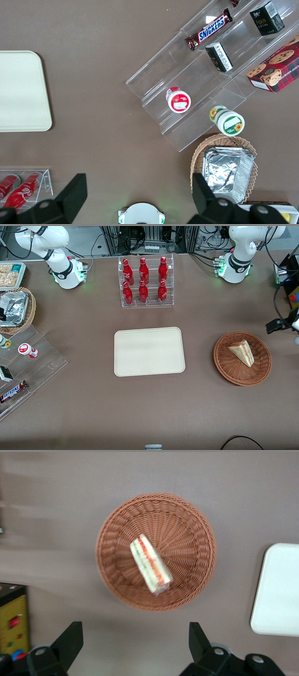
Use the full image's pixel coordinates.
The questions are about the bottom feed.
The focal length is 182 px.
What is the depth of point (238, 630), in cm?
54.2
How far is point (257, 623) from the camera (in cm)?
53.1
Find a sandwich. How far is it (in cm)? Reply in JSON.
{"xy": [150, 564], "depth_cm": 40.1}
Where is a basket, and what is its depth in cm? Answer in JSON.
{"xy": [191, 545], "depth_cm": 47.5}
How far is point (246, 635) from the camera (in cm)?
54.5
